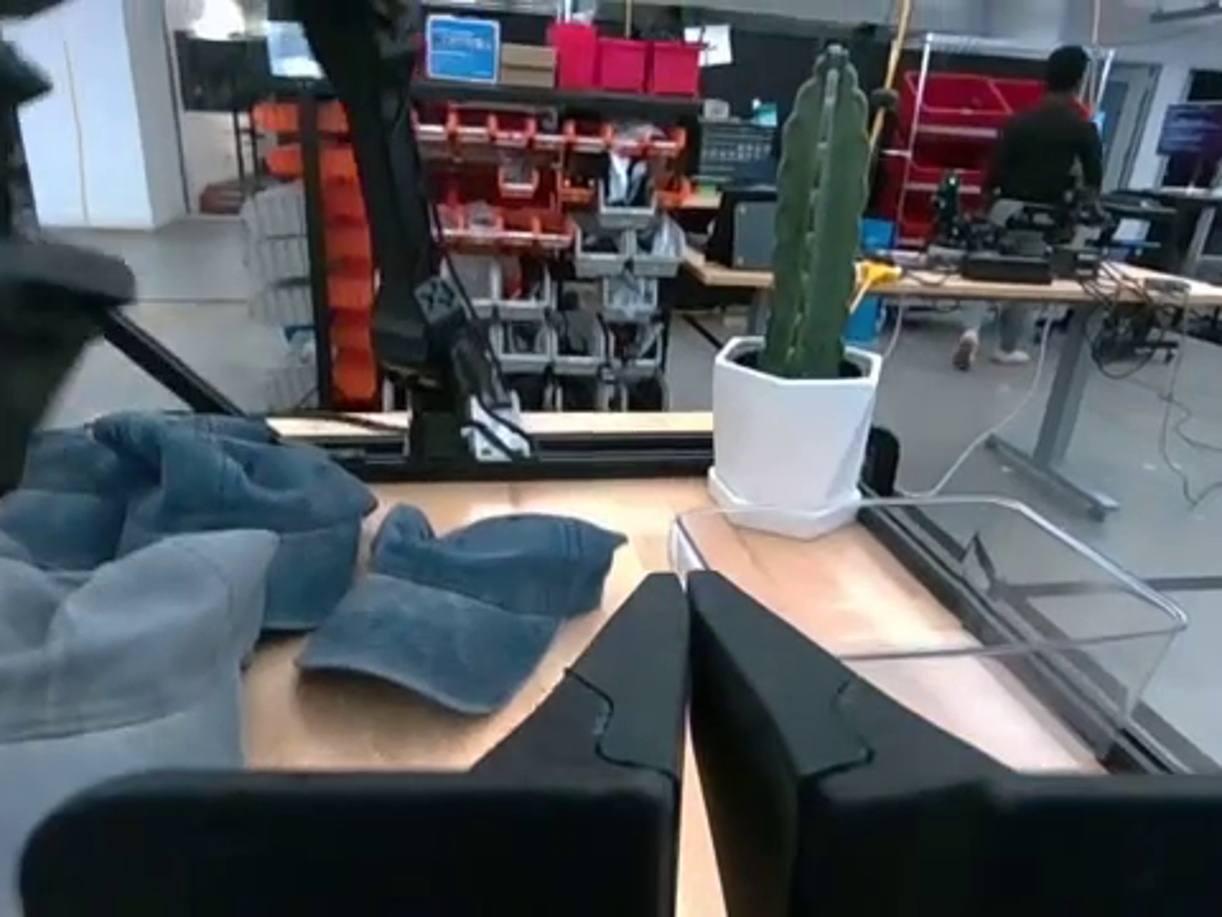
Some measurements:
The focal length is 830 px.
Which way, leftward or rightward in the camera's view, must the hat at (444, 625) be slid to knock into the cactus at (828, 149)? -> Rightward.
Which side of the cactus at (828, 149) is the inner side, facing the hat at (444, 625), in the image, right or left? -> Left.
